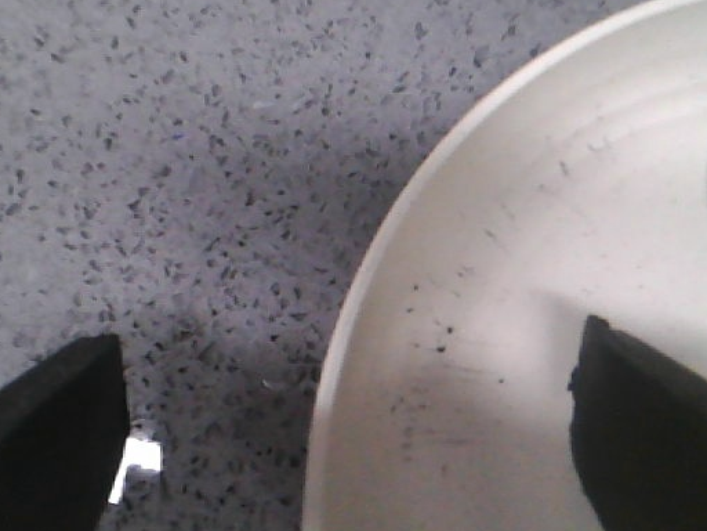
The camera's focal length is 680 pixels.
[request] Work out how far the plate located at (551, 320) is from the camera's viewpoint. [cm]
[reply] 14.7 centimeters
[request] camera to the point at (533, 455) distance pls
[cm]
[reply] 14.4 centimeters
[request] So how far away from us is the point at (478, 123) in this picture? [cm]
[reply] 13.6 centimeters
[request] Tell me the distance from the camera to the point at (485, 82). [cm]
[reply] 15.7 centimeters
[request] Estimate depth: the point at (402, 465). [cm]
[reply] 14.4 centimeters
